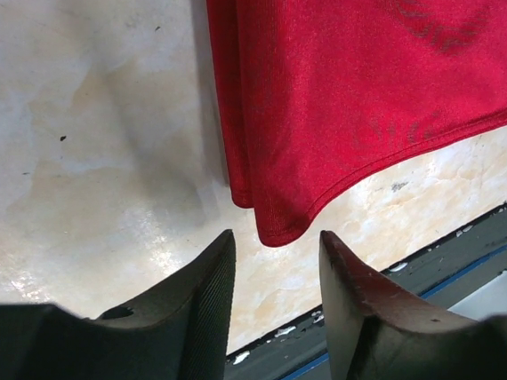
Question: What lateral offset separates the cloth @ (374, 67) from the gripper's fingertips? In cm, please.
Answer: 3.8 centimeters right

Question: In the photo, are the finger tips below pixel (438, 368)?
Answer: no

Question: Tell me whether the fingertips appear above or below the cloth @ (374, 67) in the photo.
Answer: below

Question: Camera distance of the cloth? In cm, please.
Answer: 14.9 centimeters

